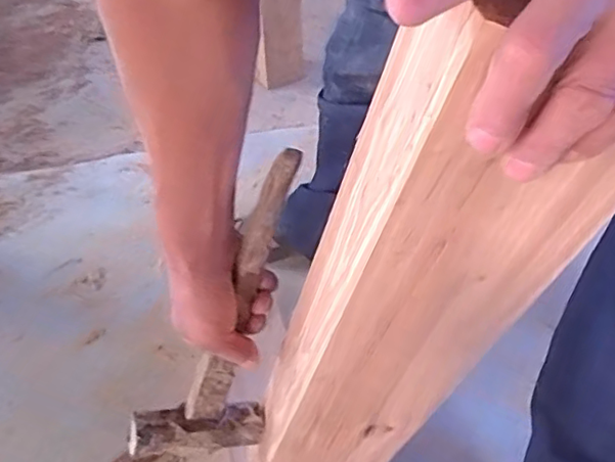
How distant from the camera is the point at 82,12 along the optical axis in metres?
2.259

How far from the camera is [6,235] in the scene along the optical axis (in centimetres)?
120.6

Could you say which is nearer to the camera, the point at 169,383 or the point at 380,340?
the point at 380,340

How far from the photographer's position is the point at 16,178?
1365mm

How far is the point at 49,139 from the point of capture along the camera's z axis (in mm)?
1565

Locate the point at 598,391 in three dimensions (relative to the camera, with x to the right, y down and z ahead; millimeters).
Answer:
(286, 158, 609)

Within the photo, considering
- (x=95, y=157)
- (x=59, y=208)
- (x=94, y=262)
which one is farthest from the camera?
(x=95, y=157)

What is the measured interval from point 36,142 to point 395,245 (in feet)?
4.727

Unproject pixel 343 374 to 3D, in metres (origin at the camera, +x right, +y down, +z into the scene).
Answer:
(0.025, 0.100, 0.430)

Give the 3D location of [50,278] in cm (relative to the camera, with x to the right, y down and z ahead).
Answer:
(-46.6, 8.6, 111.6)

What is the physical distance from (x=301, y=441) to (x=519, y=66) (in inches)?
15.65

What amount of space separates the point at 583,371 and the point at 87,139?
1333 mm

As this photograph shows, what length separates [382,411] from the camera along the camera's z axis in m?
0.490

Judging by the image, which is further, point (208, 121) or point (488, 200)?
point (208, 121)

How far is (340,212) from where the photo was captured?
0.390m

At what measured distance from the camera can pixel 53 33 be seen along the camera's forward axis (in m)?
2.133

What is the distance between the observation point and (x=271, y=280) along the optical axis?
20.65 inches

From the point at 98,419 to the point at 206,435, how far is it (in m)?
0.410

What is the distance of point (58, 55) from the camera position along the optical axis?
2.018m

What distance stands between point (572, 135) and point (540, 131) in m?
0.012

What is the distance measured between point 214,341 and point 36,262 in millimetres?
786

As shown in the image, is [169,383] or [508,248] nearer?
[508,248]

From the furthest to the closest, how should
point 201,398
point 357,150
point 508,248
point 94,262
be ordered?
point 94,262 → point 201,398 → point 357,150 → point 508,248
